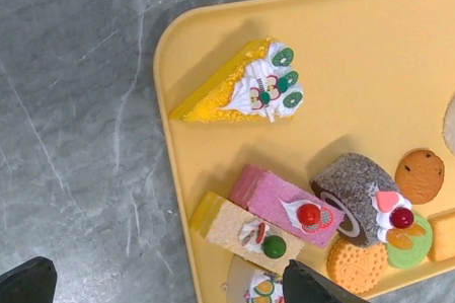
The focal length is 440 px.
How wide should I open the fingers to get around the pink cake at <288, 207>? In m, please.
0.026 m
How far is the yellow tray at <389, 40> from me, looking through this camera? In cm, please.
30.1 cm
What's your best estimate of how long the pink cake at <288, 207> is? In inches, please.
2.8 in
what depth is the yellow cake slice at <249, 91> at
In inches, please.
9.5 in
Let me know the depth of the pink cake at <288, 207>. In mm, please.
271 mm
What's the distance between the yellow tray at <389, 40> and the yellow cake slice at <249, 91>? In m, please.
0.133 m
